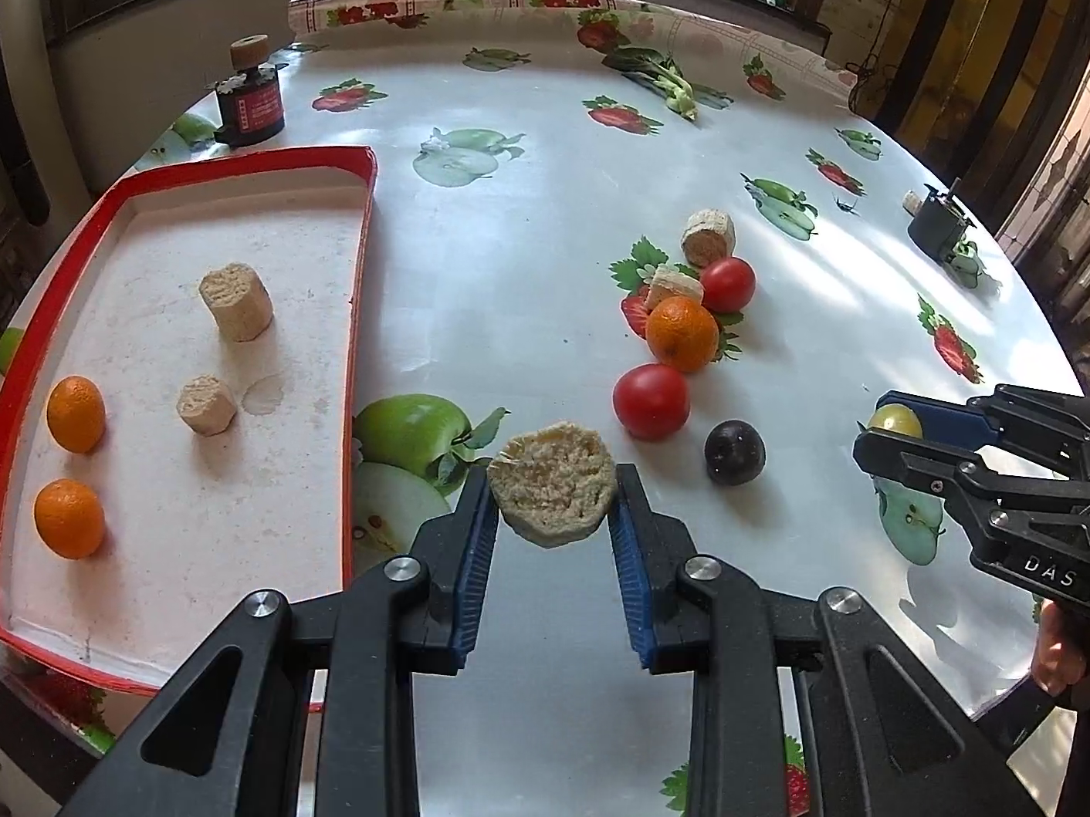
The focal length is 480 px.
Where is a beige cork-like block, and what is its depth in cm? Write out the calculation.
Pixel: (554, 493)
Endpoints: (497, 504), (615, 466)
Span in pixels = √((615 − 497)² + (504 − 466)²) = 124 px
Actual span ≈ 2.8 cm
Distance = focal length × actual span ÷ span in pixels = 480 × 2.8 ÷ 124 = 10.8 cm
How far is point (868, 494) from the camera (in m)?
0.20
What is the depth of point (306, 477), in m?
0.17
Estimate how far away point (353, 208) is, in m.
0.27
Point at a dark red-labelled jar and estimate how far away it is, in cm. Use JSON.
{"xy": [251, 99], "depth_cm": 29.0}
